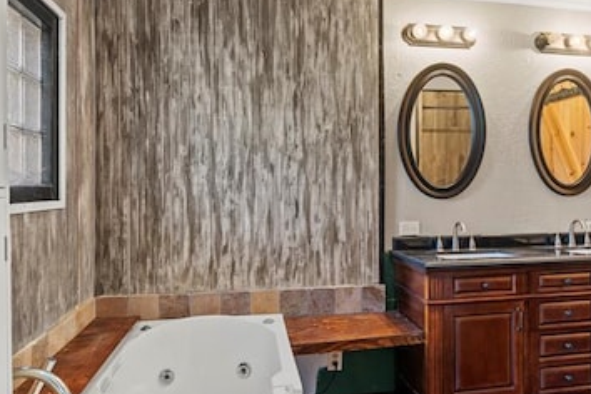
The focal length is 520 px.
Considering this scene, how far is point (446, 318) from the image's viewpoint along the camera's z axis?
2650 millimetres

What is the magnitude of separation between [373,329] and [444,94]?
5.19 feet

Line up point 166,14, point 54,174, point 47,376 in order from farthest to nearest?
point 166,14 → point 54,174 → point 47,376

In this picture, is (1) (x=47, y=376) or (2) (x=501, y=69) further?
(2) (x=501, y=69)

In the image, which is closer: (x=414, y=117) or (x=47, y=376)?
(x=47, y=376)

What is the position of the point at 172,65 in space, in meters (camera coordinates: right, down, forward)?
(-0.67, -0.74, 2.99)

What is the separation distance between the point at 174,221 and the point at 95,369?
3.35 feet

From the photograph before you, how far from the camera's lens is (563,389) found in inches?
107

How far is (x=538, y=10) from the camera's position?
338 centimetres

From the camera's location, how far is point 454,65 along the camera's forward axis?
3.28 m

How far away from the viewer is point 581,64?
134 inches

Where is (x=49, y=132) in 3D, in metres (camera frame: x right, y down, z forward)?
(-1.04, -0.28, 2.34)

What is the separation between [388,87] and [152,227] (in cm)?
165

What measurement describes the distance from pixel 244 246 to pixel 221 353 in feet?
2.01

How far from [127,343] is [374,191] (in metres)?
1.58

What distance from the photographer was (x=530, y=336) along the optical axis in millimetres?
2702

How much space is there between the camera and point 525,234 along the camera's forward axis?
11.0 ft

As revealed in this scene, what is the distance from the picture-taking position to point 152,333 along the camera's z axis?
8.80 ft

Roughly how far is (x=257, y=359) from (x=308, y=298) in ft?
1.77

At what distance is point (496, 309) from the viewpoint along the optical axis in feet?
8.78

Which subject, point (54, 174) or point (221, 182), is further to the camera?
point (221, 182)

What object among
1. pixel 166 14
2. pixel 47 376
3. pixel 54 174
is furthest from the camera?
pixel 166 14

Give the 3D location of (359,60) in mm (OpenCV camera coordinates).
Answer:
(400, -829, 3110)
